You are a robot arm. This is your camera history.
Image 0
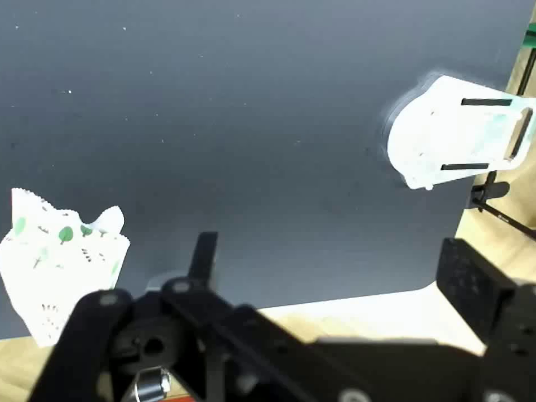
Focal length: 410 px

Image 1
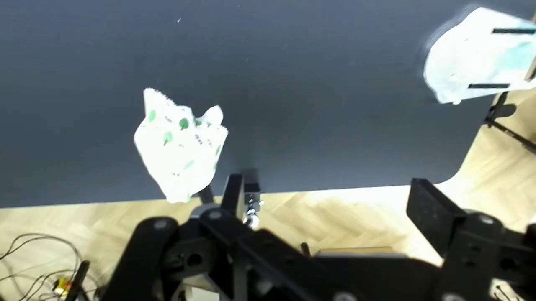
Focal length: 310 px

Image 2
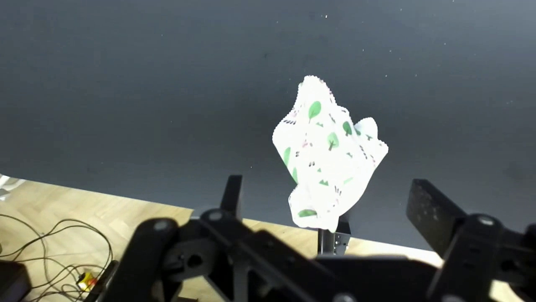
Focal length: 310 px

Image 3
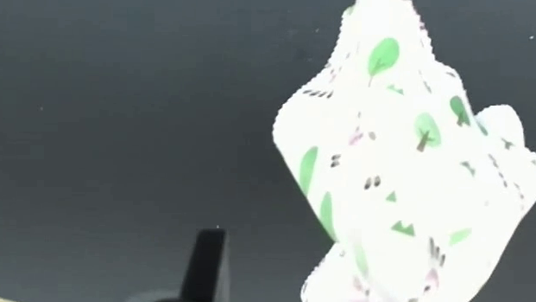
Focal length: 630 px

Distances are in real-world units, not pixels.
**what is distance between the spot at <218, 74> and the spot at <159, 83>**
Straight line: 46mm.

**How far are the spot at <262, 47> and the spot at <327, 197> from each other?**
About 273mm, straight-line.

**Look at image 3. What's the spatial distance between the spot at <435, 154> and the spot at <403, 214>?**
Looks like 26mm.

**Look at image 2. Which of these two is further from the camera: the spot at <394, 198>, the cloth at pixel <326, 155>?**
The spot at <394, 198> is further away.

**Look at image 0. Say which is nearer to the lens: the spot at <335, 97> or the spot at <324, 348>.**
The spot at <324, 348> is closer.

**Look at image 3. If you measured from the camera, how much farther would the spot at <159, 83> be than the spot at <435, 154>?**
Just about 285mm.

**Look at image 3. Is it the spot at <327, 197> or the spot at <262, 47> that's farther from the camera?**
Probably the spot at <262, 47>.

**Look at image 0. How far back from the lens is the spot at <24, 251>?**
Maybe 330mm.

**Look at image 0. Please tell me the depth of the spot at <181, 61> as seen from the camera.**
Depth: 538mm.

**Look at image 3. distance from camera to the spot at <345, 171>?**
Its depth is about 214mm.

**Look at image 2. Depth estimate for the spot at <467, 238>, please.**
It's roughly 97mm from the lens.

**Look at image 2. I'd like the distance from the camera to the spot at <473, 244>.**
I'd say 94mm.

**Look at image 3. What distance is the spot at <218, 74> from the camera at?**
Roughly 484mm from the viewpoint.

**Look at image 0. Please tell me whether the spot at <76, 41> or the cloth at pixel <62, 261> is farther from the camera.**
I think the spot at <76, 41>.

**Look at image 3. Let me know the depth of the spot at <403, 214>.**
Around 193mm.

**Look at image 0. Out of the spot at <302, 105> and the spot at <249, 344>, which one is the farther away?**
Looks like the spot at <302, 105>.

